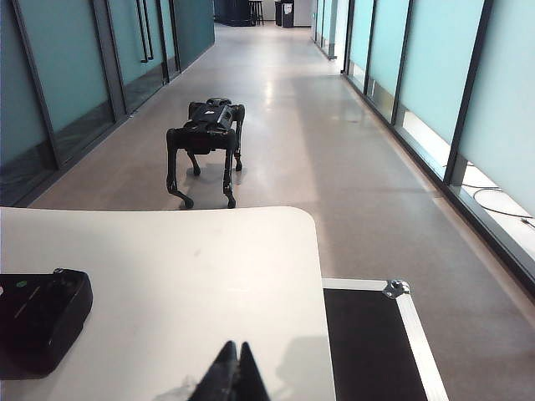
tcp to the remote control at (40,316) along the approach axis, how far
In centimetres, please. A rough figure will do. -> 18 centimetres ahead.
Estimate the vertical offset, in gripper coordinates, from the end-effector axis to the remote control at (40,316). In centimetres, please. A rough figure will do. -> Shift 20 centimetres down.
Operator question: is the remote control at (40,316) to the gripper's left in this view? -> Yep
